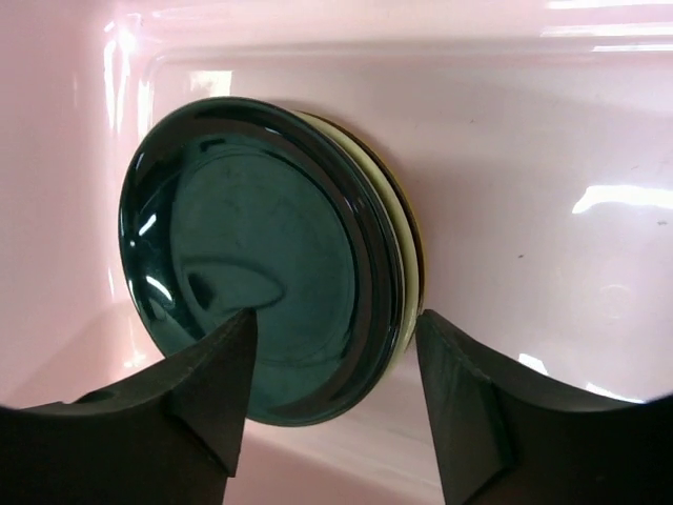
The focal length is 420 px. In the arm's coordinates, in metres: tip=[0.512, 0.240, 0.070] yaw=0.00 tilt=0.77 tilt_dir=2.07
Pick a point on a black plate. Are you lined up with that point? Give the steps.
Black plate: pixel (246, 210)
Where the gripper would land if lowered vertically: (357, 302)
Error right in the picture ≈ -0.056 m
Error up in the picture ≈ 0.035 m
Picture right, in the arm's axes = (cos(yaw), sin(yaw)) = (cos(0.00), sin(0.00)) = (1.000, 0.000)
Picture up, in the arm's axes = (-sin(yaw), cos(yaw)) = (0.000, 1.000)
Move = error right × picture right + error up × picture up = -0.056 × (1.000, 0.000) + 0.035 × (0.000, 1.000) = (-0.056, 0.035) m
Target = tip + move = (0.512, 0.240) + (-0.056, 0.035) = (0.456, 0.275) m
Distance to move = √((-0.056)² + 0.035²) = 0.066 m
Lined up (within 0.02 m)? 0.066 ≥ 0.02, so no
